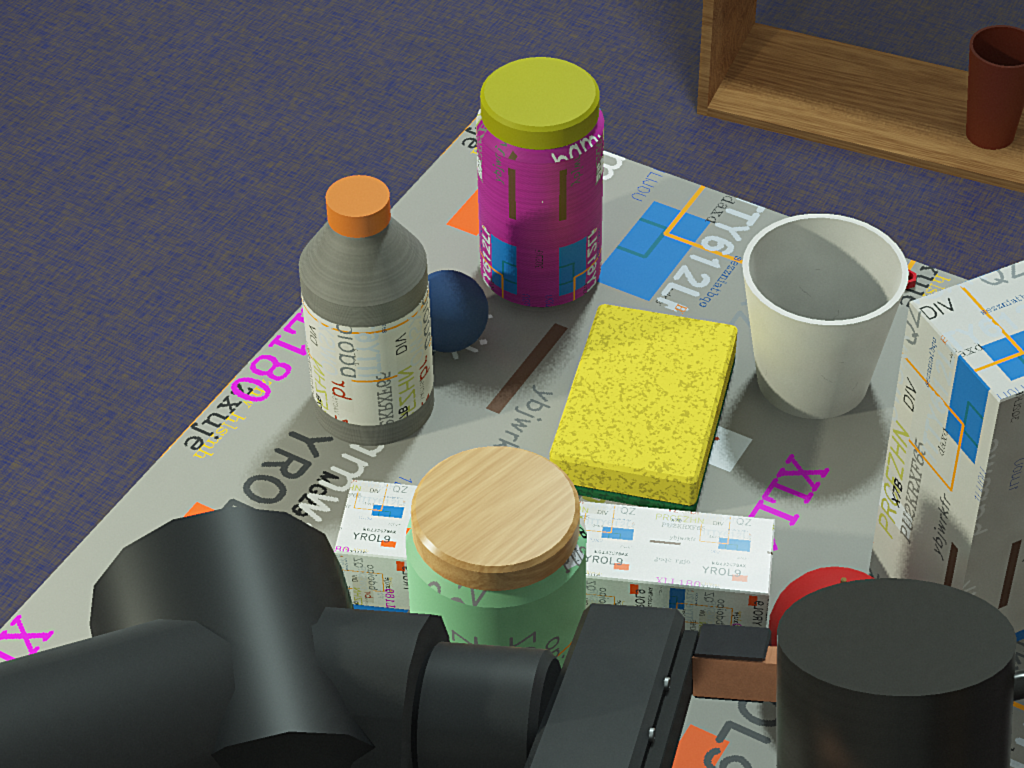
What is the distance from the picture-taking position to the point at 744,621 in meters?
1.05

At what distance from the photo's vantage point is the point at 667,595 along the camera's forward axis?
1045mm

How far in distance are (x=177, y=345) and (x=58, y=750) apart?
1492 millimetres

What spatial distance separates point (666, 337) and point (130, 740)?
49.4 cm

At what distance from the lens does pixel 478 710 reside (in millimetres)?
795

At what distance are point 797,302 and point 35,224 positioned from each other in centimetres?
129.8

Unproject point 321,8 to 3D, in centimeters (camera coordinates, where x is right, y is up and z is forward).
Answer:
(-21.3, 42.0, 256.6)

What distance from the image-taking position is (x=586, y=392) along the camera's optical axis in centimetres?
114.3

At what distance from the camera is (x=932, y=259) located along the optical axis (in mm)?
2261

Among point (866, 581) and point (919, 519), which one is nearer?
point (866, 581)

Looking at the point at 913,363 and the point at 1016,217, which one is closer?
the point at 913,363

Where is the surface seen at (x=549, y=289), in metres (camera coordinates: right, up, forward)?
(0.020, 0.050, 1.207)

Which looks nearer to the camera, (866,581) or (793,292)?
(866,581)

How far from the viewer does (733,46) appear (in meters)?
2.45

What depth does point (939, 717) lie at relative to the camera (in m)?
0.74

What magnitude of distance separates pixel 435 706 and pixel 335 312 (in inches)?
13.10

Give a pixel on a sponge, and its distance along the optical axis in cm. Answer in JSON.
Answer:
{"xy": [645, 407], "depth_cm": 113.5}

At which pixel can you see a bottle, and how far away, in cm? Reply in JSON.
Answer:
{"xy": [367, 318], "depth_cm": 109.2}

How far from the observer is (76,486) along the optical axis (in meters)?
2.06
